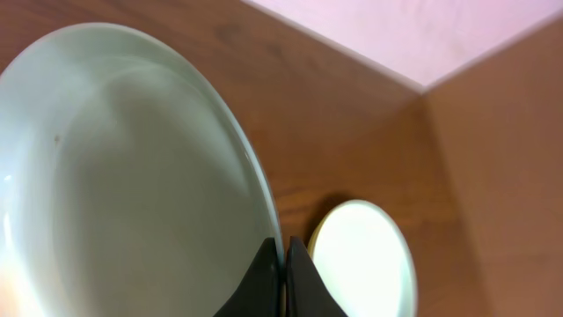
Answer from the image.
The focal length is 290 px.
The surface at column 250, row 105 sits 388 millimeters from the camera.
Depth-wise, the surface at column 385, row 57 exceeds the surface at column 324, row 99 by 131 millimeters.
Between the surface at column 430, row 255 and the surface at column 324, row 99, the distance is 330 millimeters.
Relative to the camera, the surface at column 430, row 255 sits at a depth of 494 millimeters.
Of the pair the surface at column 273, row 174 and the surface at column 499, row 133, the one farther out is the surface at column 499, row 133.
The 3D distance between the surface at column 499, row 133 and the surface at column 273, row 174 comes to 515 millimeters.
